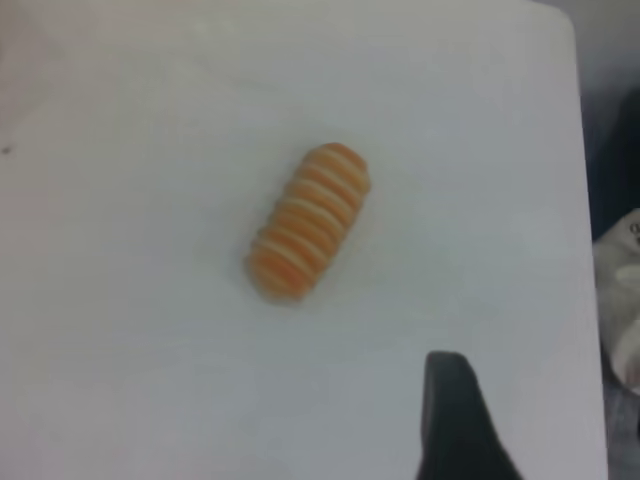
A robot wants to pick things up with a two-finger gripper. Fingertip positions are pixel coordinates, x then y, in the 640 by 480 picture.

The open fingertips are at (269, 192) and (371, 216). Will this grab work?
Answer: Yes

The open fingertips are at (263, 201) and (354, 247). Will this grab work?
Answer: Yes

